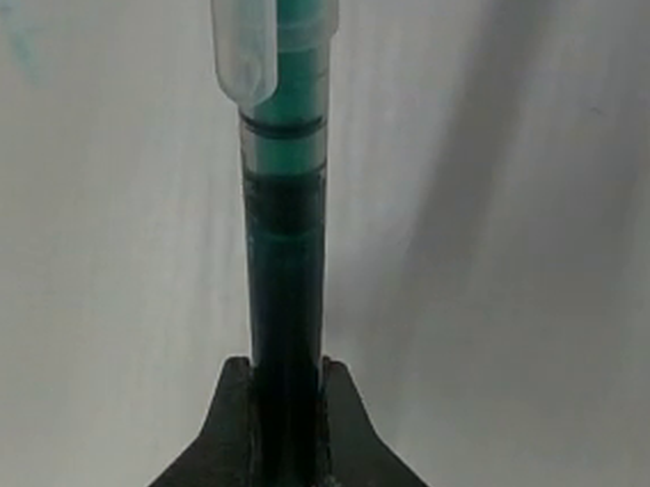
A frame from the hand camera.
**Guess how far pixel (181,72) is from the lens. Tell me briefly.**
Looking through the camera, pixel (181,72) is about 0.161 metres away.

**Which is nearer in depth, pixel (294,133) or pixel (518,5)? Tell me briefly.**
Weighing pixel (294,133) against pixel (518,5) for camera distance, the nearer is pixel (294,133).

**What depth would a depth sensor at the camera report for pixel (614,369)? Tell me briefly.**
The distance from the camera to pixel (614,369) is 0.154 metres.

**Can you tell how far pixel (417,133) is from the camera? Tell me briefly.**
The estimated depth of pixel (417,133) from the camera is 0.152 metres.

**Q: distance between pixel (30,419) and pixel (294,133)? Tell me briefly.**
distance from pixel (30,419) to pixel (294,133) is roughly 0.121 metres

**Has pixel (30,419) got more than 0.13 metres of space between it and the camera?**
yes

**What's the camera depth reading for pixel (630,142)? Tell me briefly.**
Along the camera's viewing axis, pixel (630,142) is 0.143 metres out.

